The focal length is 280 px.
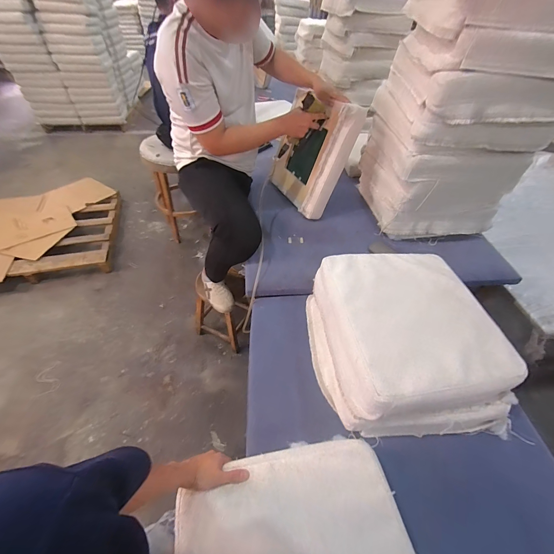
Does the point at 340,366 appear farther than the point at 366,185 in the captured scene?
No

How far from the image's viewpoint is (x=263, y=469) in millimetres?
578

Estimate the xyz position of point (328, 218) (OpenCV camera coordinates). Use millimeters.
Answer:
(233, -265, 1244)

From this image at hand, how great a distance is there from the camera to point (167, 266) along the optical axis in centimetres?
202.7

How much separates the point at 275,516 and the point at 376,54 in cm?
222.1

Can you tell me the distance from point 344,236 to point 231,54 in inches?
30.63

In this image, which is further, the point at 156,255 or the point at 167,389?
the point at 156,255

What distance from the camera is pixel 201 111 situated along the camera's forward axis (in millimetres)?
918

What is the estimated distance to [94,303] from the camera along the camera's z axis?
1755 millimetres

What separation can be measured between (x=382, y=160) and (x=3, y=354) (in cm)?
206.0

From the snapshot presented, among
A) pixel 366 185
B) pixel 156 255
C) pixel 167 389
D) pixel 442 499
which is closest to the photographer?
pixel 442 499

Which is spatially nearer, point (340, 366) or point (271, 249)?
point (340, 366)

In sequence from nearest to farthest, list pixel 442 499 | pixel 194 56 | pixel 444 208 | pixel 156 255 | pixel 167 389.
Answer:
pixel 442 499, pixel 194 56, pixel 444 208, pixel 167 389, pixel 156 255

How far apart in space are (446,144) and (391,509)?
97.7 cm

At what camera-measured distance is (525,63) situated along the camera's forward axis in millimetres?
716

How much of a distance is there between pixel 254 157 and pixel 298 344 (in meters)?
0.828

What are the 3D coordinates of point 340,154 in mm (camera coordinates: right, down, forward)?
(246, -476, 1072)

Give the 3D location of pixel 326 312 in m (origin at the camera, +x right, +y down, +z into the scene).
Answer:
(0.145, 0.105, 0.813)

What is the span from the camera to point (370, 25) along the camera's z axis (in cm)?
157.3

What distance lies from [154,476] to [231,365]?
1015 mm

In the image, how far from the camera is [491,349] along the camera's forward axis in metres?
0.691

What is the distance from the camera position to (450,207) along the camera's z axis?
3.453ft

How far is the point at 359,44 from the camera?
5.384 feet
